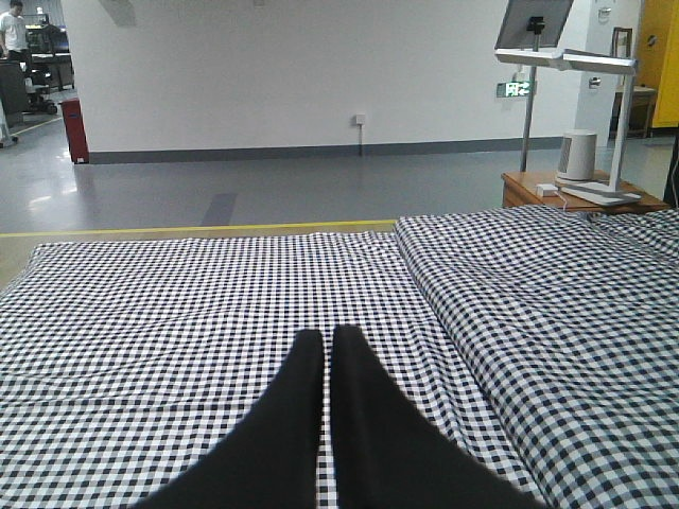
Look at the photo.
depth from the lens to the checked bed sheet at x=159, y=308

About 1130 mm.

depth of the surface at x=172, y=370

About 914 mm.

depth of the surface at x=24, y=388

About 872 mm.

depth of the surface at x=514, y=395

About 746 mm.

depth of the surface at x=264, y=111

About 4448 mm.

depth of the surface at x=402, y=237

About 1385 mm.

